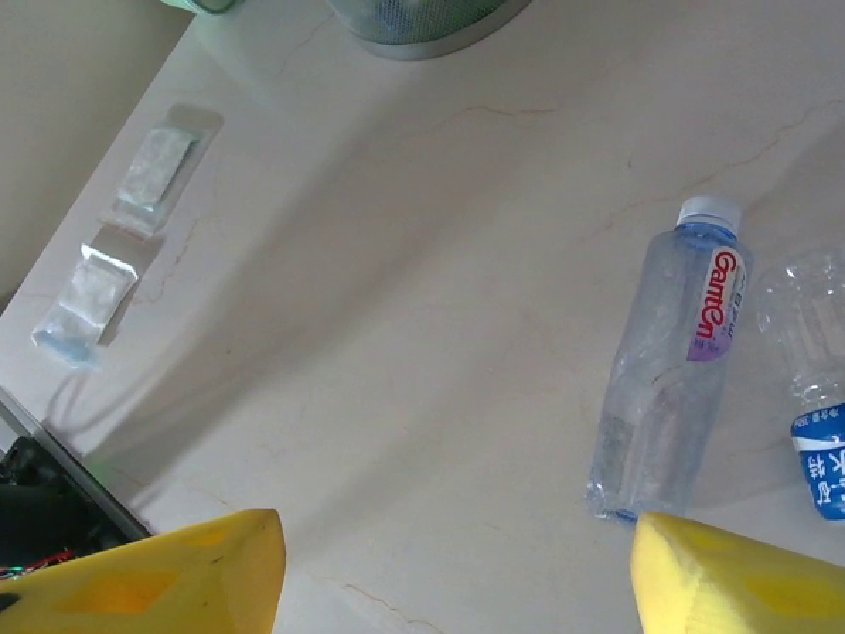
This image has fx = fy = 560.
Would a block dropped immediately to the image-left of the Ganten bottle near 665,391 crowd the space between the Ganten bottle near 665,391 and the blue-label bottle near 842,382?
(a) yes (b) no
b

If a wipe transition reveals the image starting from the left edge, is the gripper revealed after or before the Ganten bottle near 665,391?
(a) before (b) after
a

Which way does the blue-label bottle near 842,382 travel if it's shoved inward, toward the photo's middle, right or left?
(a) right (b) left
b

